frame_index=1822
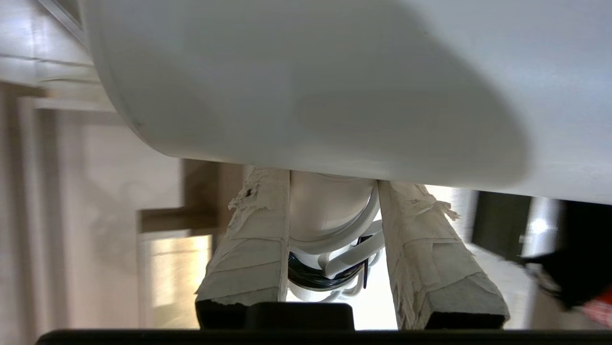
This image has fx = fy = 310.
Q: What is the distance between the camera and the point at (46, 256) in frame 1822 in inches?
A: 24.6 inches
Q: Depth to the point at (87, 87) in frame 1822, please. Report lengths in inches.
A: 35.6 inches
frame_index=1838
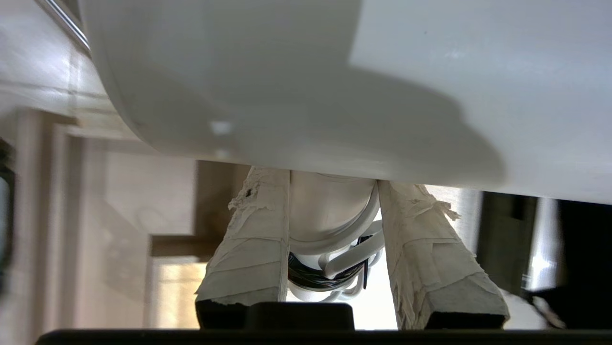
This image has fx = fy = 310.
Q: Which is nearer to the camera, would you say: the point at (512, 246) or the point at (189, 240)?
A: the point at (512, 246)
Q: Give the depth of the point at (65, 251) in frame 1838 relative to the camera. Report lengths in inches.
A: 26.2 inches
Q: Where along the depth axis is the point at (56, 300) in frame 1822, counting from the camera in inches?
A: 25.7 inches
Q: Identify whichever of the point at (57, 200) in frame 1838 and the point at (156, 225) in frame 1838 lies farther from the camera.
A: the point at (156, 225) in frame 1838
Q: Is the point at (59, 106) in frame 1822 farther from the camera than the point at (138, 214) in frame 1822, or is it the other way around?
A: the point at (138, 214) in frame 1822
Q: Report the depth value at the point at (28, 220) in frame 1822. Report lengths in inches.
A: 22.6 inches
